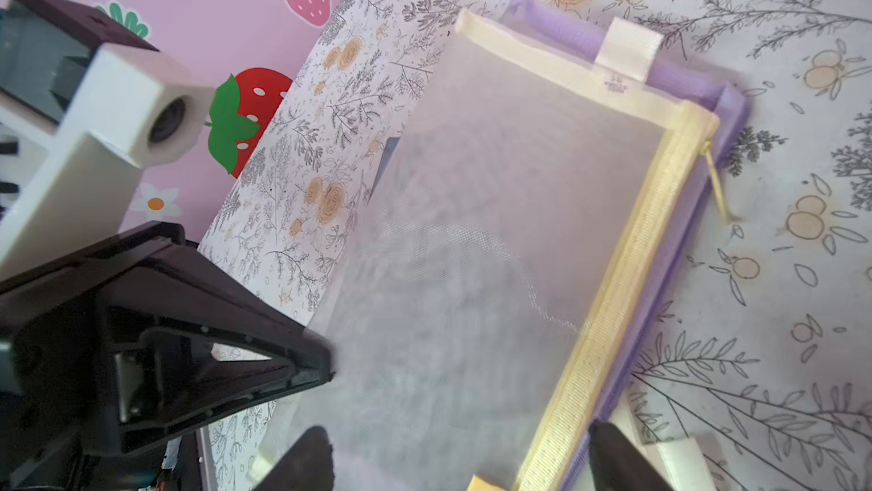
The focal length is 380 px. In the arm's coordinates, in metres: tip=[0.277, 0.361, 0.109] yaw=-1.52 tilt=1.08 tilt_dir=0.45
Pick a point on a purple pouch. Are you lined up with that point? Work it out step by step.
Purple pouch: pixel (718, 99)
Going straight down, the gripper lands at: (573, 453)
Offset right in the picture ≈ 0.082 m
Offset up in the picture ≈ 0.136 m
Picture right, in the arm's axes = (cos(yaw), sin(yaw)) = (cos(-1.52), sin(-1.52)) = (0.051, -0.999)
Picture up, in the arm's axes = (-sin(yaw), cos(yaw)) = (0.999, 0.051)
Move = offset right × picture right + offset up × picture up = 0.082 × (0.051, -0.999) + 0.136 × (0.999, 0.051) = (0.140, -0.075) m
Goal = tip + move = (0.277, 0.361) + (0.140, -0.075) = (0.417, 0.286) m
Length of the move = √(0.140² + (-0.075)²) = 0.159 m
Lined up (within 0.02 m)? 0.159 ≥ 0.02, so no
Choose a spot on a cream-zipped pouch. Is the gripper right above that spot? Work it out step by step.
Cream-zipped pouch: pixel (474, 315)
Going straight down, the gripper lands at: (573, 453)
Offset right in the picture ≈ -0.031 m
Offset up in the picture ≈ 0.051 m
Picture right, in the arm's axes = (cos(yaw), sin(yaw)) = (cos(-1.52), sin(-1.52)) = (0.051, -0.999)
Picture up, in the arm's axes = (-sin(yaw), cos(yaw)) = (0.999, 0.051)
Move = offset right × picture right + offset up × picture up = -0.031 × (0.051, -0.999) + 0.051 × (0.999, 0.051) = (0.049, 0.034) m
Goal = tip + move = (0.277, 0.361) + (0.049, 0.034) = (0.326, 0.395) m
Length of the move = √(0.049² + 0.034²) = 0.060 m
Lined up (within 0.02 m)? 0.060 ≥ 0.02, so no
